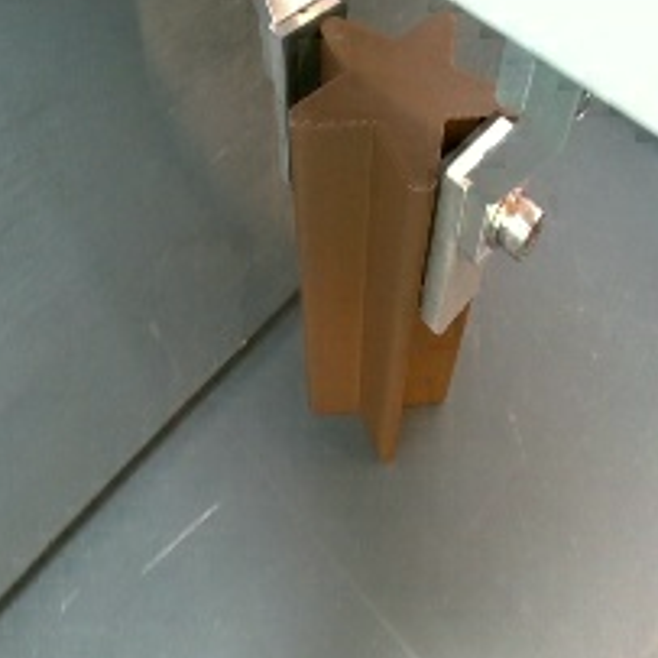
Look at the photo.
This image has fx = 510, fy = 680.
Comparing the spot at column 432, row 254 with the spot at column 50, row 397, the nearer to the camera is the spot at column 432, row 254.
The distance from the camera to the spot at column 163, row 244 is 18.1 cm.
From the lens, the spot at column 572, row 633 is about 15.9 cm away.
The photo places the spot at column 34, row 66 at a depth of 15.8 cm.
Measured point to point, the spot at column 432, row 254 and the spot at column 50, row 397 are 12.5 cm apart.
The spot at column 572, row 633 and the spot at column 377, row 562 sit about 6.4 cm from each other.
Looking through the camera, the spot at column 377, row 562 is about 17.0 cm away.
